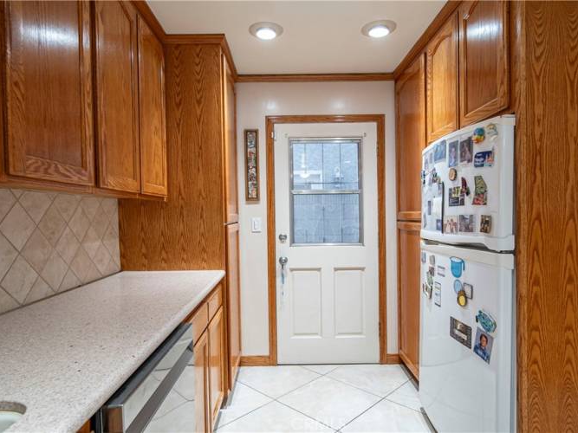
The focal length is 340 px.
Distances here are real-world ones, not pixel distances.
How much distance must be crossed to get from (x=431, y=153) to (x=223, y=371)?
1.70m

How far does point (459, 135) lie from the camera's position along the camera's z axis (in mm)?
1469

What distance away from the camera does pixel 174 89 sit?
199 cm

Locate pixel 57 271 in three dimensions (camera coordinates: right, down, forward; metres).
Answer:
(-1.00, 0.24, 1.46)

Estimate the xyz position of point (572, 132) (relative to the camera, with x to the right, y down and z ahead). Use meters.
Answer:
(1.08, -0.32, 1.28)

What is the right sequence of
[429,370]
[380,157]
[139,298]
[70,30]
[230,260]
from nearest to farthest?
[70,30], [139,298], [429,370], [230,260], [380,157]

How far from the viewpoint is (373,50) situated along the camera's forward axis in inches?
87.0

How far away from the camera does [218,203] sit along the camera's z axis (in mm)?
2014

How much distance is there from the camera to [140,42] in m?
1.64

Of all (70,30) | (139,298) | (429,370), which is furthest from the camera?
(429,370)

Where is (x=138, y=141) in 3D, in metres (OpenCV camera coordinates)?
(-0.72, -0.36, 1.60)

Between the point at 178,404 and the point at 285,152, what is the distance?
1894 millimetres

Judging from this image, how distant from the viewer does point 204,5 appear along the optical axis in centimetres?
169

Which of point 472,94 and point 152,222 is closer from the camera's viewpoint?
point 472,94

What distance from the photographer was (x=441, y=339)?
1.66m

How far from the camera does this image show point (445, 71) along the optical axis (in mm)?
1832

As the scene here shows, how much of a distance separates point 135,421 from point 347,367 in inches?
81.6

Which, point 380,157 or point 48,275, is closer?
point 48,275

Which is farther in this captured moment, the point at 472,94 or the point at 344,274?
the point at 344,274

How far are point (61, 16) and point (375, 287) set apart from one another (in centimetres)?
241

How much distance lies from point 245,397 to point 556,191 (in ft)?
6.76

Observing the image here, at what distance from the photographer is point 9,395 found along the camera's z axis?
0.66m

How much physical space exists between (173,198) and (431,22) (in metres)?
1.79
